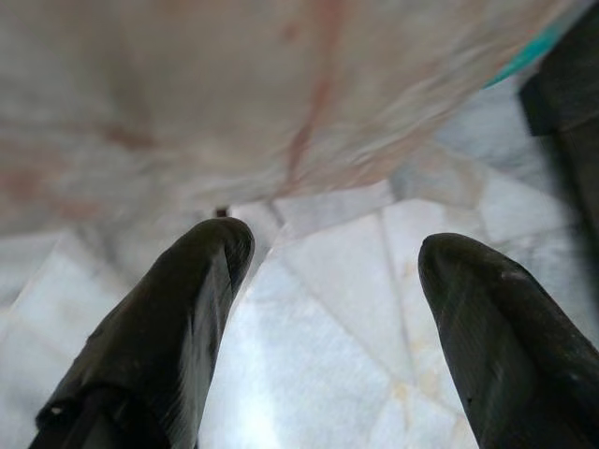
### Roughly how far is the spot at pixel 51,188 from the spot at pixel 403,187 in the actual scene?
A. 134.1 cm B. 66.1 cm C. 32.5 cm D. 16.0 cm
B. 66.1 cm

### Of the spot at pixel 124,69 and the spot at pixel 65,185, is the latter farther from the camera?
A. No B. Yes
B. Yes

### The spot at pixel 51,188 — depth?
A. 29.2 cm B. 16.3 cm
A. 29.2 cm

### The spot at pixel 138,164 and the spot at pixel 515,298: which of them is farther from the lens?
A. the spot at pixel 138,164 B. the spot at pixel 515,298
A. the spot at pixel 138,164

### Now find how far the spot at pixel 65,185 is from the spot at pixel 124,69.
A. 15.4 cm B. 10.3 cm
A. 15.4 cm

### Let me know the depth of the spot at pixel 403,187.
A. 36.6 cm B. 80.2 cm C. 54.2 cm D. 24.7 cm
B. 80.2 cm

### distance from camera to the spot at pixel 484,168?
A. 178.3 cm B. 365.8 cm C. 86.9 cm
C. 86.9 cm

### Based on this photo, what's the distance between the spot at pixel 515,298 and the spot at pixel 484,168?
A. 41.2 cm B. 199.3 cm C. 90.6 cm
C. 90.6 cm

